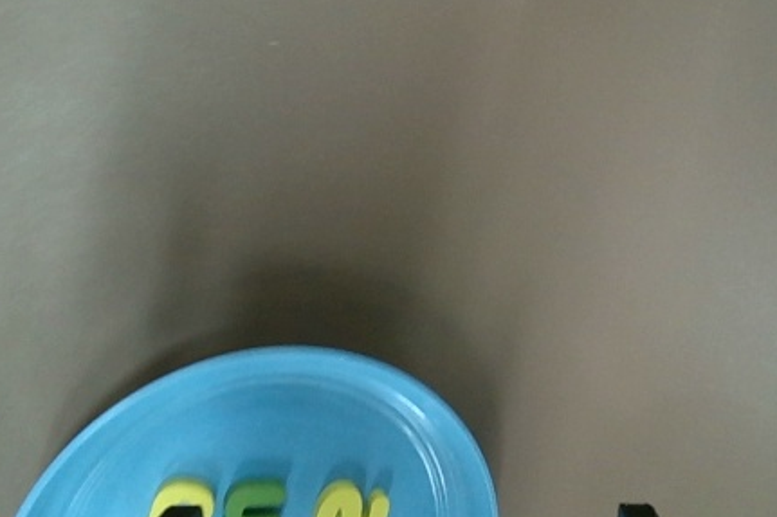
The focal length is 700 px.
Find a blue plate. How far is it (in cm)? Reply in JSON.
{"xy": [435, 426], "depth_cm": 30.5}
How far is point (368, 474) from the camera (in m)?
0.307
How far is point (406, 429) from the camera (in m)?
0.307
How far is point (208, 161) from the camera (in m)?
0.273
